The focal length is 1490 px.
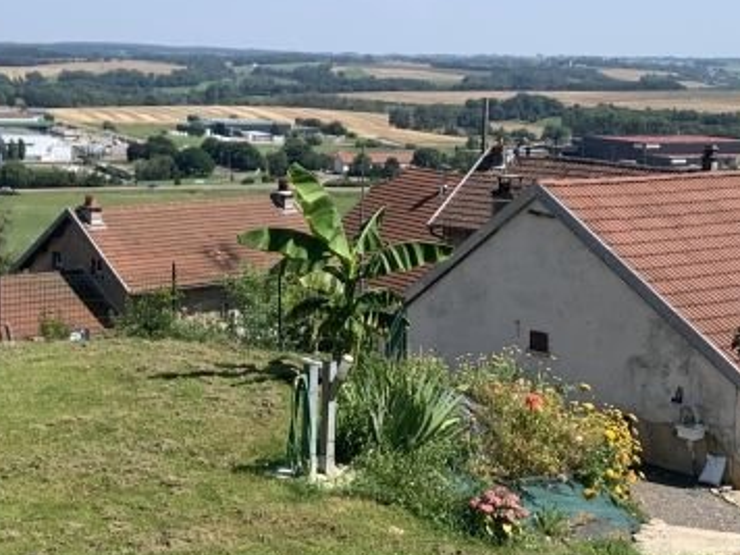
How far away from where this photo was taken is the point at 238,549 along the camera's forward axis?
43.2 ft

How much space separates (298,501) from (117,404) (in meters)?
5.04

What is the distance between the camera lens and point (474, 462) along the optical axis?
1685 centimetres

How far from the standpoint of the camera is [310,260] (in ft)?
71.6

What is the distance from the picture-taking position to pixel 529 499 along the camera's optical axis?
15959 mm

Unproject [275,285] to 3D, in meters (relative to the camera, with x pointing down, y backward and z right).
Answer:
(0.17, -30.55, -1.94)

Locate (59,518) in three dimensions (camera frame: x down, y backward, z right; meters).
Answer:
(2.27, -14.01, -2.93)

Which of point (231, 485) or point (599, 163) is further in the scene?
point (599, 163)

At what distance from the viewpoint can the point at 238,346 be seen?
2518 centimetres

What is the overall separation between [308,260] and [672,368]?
5450mm

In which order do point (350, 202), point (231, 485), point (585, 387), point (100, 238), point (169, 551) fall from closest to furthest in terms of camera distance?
point (169, 551) < point (231, 485) < point (585, 387) < point (100, 238) < point (350, 202)

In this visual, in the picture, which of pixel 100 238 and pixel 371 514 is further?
pixel 100 238

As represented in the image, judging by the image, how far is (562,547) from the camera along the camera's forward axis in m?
14.7

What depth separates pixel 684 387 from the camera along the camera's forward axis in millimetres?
20681

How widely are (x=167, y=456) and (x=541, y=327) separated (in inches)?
316

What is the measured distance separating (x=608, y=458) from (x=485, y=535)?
3435mm

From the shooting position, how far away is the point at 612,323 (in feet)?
71.4

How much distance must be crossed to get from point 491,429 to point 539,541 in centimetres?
307

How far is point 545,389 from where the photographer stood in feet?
60.8

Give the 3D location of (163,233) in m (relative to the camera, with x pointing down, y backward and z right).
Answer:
(-1.28, -43.51, -6.05)

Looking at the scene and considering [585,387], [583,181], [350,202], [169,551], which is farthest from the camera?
[350,202]

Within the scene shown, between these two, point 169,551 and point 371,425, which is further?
point 371,425

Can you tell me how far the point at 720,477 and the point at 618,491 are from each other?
10.7 ft
